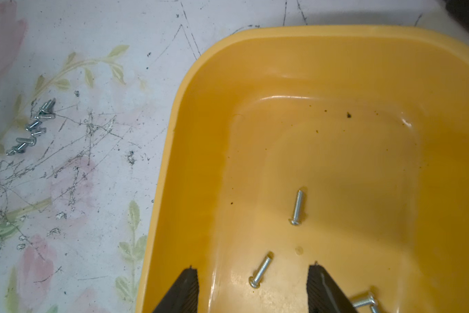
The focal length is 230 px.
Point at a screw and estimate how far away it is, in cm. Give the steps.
Location: (254, 280)
Endpoints: (252, 286), (268, 252)
Size in the image = √((268 − 252)² + (286 − 252)²) = 38 px
Actual size ≈ 2.7 cm
Distance from the camera = focal length × actual size ÷ size in the image = 230 × 2.7 ÷ 38 = 16.3 cm
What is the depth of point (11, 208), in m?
0.285
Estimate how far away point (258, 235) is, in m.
0.180
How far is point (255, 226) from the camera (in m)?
0.182
